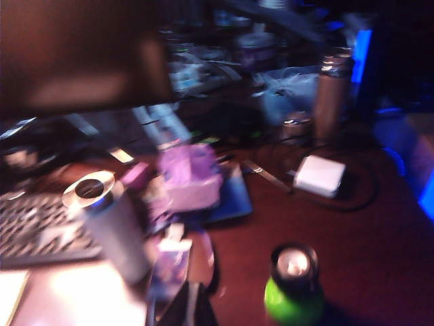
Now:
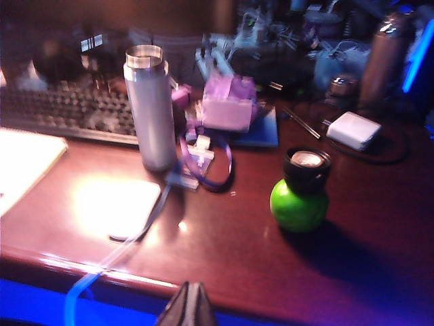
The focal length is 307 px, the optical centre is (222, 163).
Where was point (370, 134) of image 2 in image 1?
[338, 179]
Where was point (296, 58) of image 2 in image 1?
[242, 90]
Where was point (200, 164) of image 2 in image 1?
[179, 262]
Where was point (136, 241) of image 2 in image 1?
out of view
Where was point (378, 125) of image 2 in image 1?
[343, 166]
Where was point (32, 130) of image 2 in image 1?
out of view
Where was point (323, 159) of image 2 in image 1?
[310, 259]
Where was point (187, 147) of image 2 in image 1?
[160, 241]
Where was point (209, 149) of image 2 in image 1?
[184, 236]
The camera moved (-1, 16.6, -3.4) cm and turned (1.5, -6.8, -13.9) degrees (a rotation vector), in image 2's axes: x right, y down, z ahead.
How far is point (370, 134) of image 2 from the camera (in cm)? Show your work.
Same point in image 1: (338, 179)
Lens distortion: small
Corrected for the turn = (338, 179) rotated by (-1.5, 6.8, 13.9) degrees = (373, 222)
Parallax in y = 222 - 134 = 88 px
Pixels from centre = 222 - 163 = 59 px
Depth = (focal length × move down - pixels from centre × move ahead) / parallax = (307 × 16.6 - 59 × (-3.4)) / 88 = (5096.2 - (-200.6)) / 88 = 5296.8 / 88 = 60.2 cm
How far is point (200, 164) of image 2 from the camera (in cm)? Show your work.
Same point in image 1: (179, 262)
Lens distortion: small
Corrected for the turn = (179, 262) rotated by (-1.5, 6.8, 13.9) degrees = (192, 261)
Parallax in y = 261 - 164 = 97 px
Pixels from centre = 261 - 163 = 98 px
Depth = (focal length × move down - pixels from centre × move ahead) / parallax = (307 × 16.6 - 98 × (-3.4)) / 97 = (5096.2 - (-333.2)) / 97 = 5429.4 / 97 = 56.0 cm
